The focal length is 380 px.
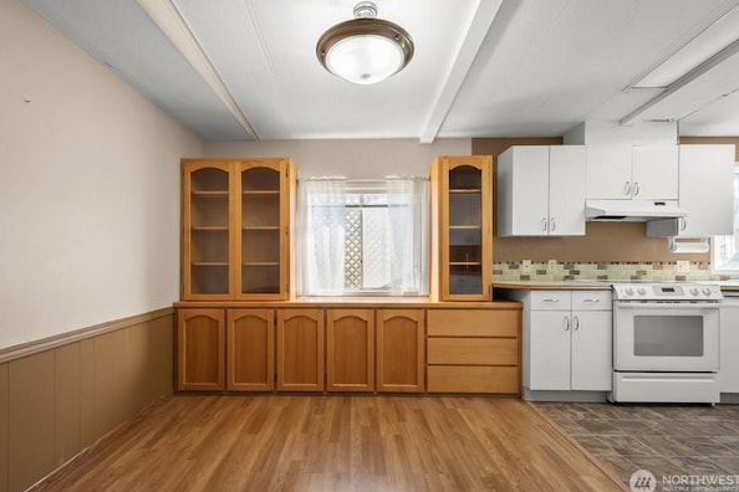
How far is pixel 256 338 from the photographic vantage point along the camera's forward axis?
3119 mm

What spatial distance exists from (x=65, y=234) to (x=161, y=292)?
41.7 inches

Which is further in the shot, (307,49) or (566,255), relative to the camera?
(566,255)

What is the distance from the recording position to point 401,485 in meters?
1.84

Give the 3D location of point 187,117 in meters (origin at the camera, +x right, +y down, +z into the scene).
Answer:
(-1.48, -1.05, 3.11)

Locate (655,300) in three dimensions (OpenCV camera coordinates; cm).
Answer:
(217, 41, 297)

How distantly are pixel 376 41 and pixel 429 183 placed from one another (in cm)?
202

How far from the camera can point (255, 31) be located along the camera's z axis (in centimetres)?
203

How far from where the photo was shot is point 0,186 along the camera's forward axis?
1620 mm

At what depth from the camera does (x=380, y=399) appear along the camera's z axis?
3041 mm

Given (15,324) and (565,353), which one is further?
(565,353)

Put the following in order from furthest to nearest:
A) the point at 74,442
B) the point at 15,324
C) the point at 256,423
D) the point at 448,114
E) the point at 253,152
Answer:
the point at 253,152
the point at 448,114
the point at 256,423
the point at 74,442
the point at 15,324

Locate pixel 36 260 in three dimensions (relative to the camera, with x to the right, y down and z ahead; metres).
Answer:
(-1.59, 0.07, 1.80)

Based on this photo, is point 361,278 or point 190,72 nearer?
point 190,72

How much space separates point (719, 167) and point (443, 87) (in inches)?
98.2

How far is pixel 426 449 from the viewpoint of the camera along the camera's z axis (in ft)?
7.25

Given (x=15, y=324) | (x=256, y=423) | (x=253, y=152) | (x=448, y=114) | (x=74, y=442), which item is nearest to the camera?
(x=15, y=324)

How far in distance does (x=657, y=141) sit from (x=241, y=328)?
150 inches

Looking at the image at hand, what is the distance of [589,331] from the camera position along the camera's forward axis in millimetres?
3010

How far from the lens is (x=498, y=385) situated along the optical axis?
122 inches

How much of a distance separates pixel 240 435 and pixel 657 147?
389 cm

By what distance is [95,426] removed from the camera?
2196mm

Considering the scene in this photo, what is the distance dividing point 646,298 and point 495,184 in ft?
5.04
